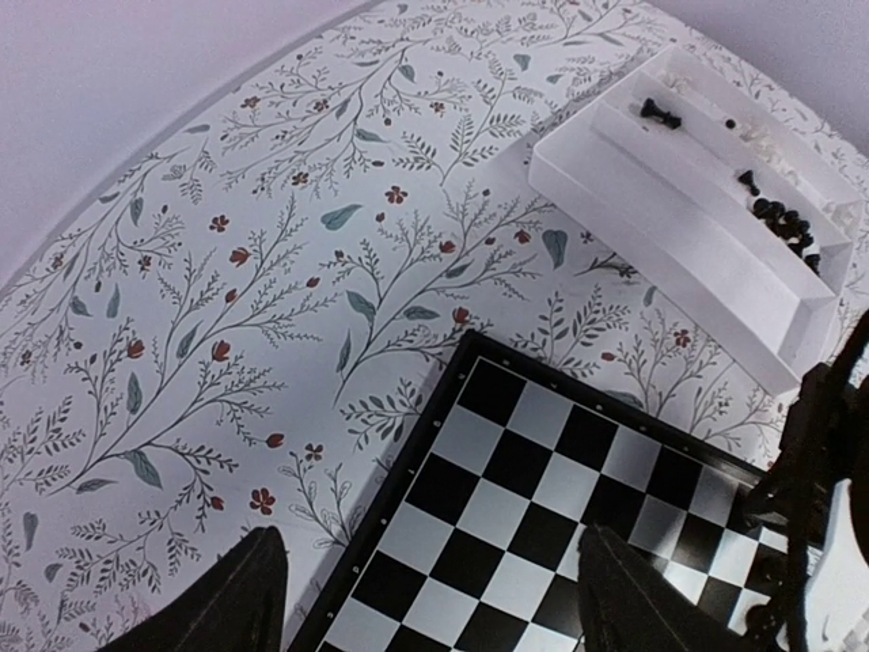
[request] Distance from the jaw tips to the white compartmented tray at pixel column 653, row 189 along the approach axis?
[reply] Around 29.7 centimeters forward.
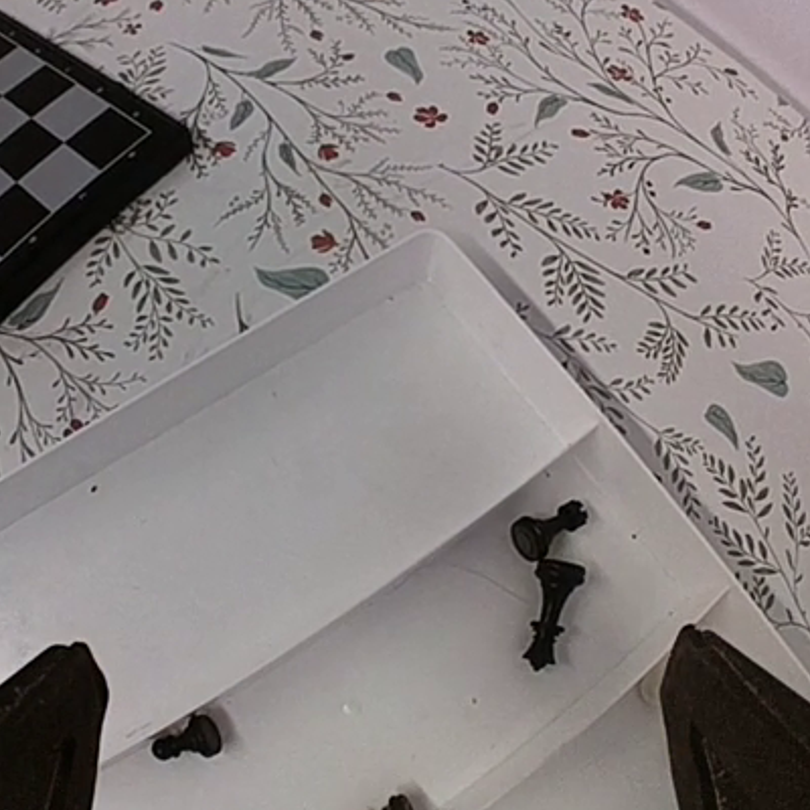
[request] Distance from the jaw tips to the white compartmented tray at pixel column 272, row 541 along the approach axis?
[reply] Around 12.8 centimeters forward.
